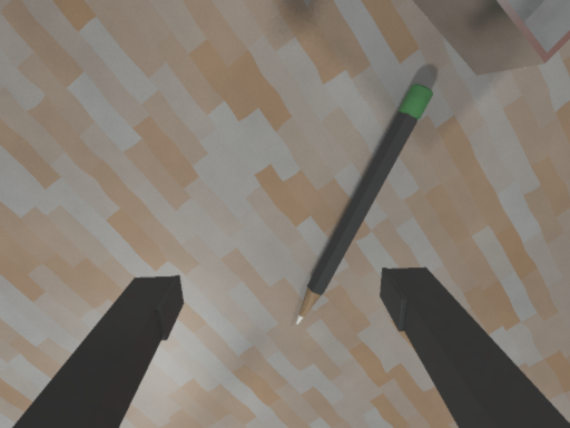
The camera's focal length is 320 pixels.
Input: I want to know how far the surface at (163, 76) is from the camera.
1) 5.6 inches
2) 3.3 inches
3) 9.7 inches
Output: 1) 5.6 inches
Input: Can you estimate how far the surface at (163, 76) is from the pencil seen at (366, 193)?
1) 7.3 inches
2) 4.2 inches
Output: 2) 4.2 inches
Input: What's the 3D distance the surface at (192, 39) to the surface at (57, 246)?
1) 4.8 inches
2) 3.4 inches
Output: 1) 4.8 inches
